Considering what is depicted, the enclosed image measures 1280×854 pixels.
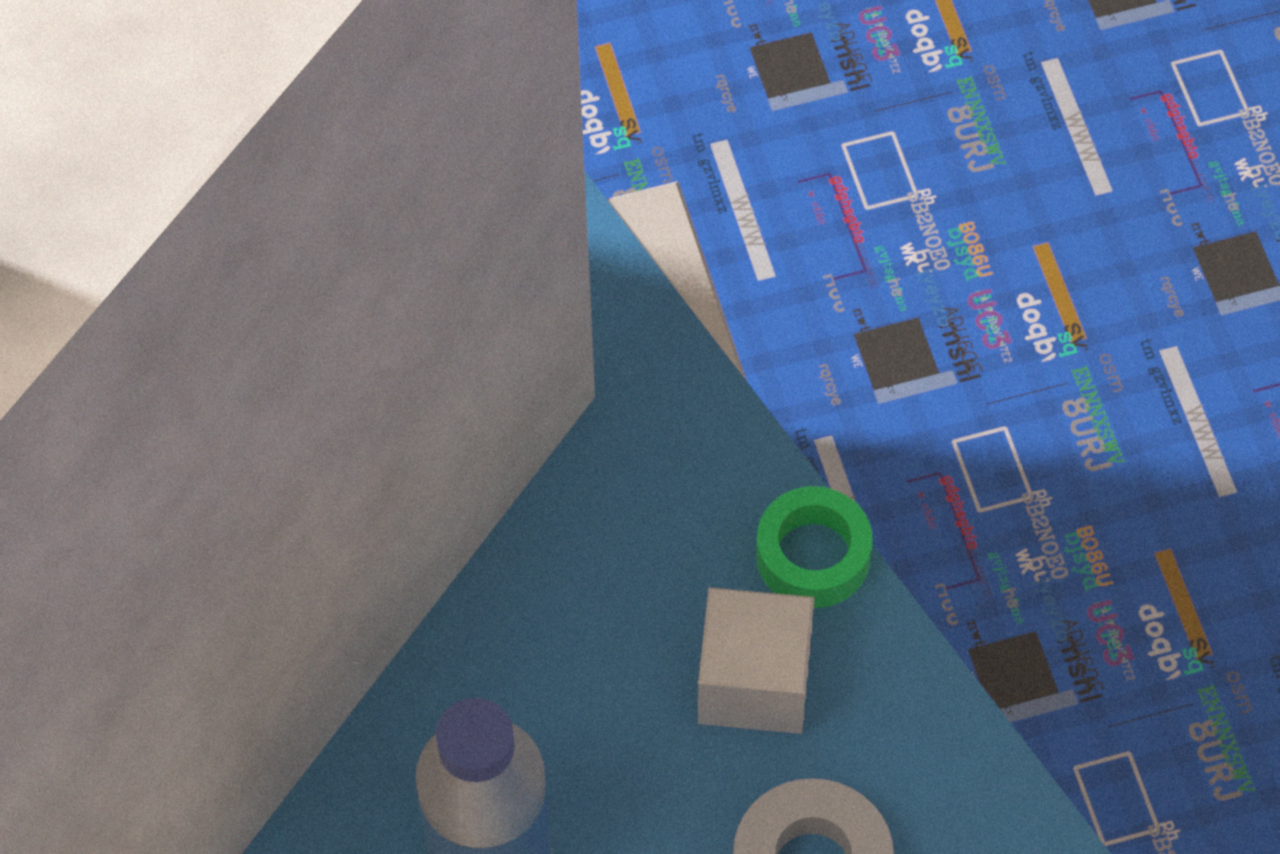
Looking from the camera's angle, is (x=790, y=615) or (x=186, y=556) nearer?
(x=186, y=556)

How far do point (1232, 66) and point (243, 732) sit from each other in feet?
4.577

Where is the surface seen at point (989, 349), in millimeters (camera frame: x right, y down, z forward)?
(249, -55, 2472)

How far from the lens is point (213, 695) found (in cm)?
133.6

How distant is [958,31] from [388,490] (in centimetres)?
129.9

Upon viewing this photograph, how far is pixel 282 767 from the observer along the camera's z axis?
145.1 centimetres

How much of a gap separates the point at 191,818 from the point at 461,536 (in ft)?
0.619

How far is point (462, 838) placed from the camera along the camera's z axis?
137.0cm

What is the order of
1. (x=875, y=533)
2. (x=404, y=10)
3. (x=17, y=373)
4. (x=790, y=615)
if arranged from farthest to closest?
(x=875, y=533) > (x=790, y=615) > (x=404, y=10) > (x=17, y=373)

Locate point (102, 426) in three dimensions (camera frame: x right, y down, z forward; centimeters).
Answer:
(-17.4, 0.0, 112.1)

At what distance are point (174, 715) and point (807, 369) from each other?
1202 mm

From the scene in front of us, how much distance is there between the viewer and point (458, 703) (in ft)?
4.413

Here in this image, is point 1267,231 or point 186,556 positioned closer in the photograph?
point 186,556

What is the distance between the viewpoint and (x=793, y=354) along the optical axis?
8.109ft

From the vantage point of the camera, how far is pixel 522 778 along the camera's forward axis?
1.360 meters

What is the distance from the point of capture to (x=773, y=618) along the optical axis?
1.462 m

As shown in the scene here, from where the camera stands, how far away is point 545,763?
148.1cm
